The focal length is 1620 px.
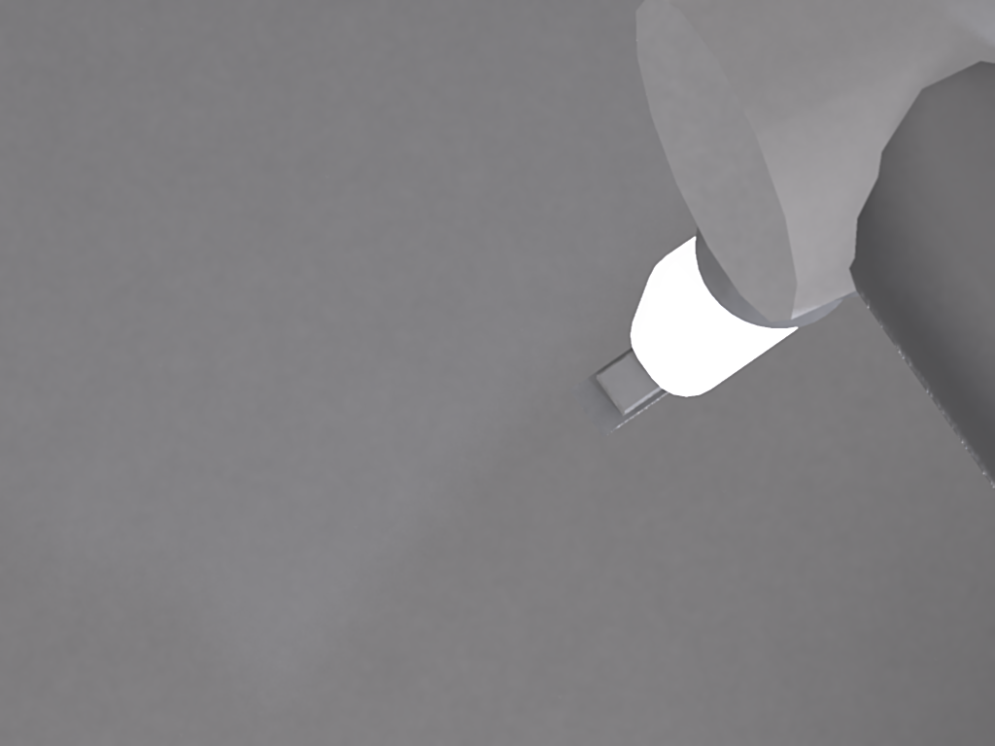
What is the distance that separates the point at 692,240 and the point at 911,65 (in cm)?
15.2

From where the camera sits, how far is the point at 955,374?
251 millimetres

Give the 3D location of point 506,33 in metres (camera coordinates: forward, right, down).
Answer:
(1.534, 0.009, -0.321)

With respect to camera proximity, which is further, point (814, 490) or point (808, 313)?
point (814, 490)

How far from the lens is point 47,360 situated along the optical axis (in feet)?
4.817

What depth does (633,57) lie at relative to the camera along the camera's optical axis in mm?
1528

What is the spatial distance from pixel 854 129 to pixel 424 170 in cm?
126.1

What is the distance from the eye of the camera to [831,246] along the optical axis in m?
0.267

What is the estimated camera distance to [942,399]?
0.845ft

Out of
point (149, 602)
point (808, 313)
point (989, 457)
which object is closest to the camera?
point (989, 457)

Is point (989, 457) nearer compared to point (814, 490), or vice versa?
point (989, 457)

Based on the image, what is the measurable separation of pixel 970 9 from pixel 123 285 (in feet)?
4.237

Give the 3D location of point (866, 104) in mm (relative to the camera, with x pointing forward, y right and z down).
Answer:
(259, 59, -43)

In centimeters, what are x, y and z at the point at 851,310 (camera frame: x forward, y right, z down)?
(147.5, 32.2, -5.7)

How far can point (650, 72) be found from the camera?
0.992ft

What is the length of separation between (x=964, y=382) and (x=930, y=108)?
4.4 cm

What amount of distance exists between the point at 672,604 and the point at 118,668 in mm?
485

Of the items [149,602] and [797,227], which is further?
[149,602]

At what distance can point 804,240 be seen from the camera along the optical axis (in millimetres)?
264

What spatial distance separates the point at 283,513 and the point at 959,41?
4.001ft

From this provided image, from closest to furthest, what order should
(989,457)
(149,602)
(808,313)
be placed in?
(989,457) < (808,313) < (149,602)

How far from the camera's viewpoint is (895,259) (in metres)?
0.259

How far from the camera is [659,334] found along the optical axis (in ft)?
1.359
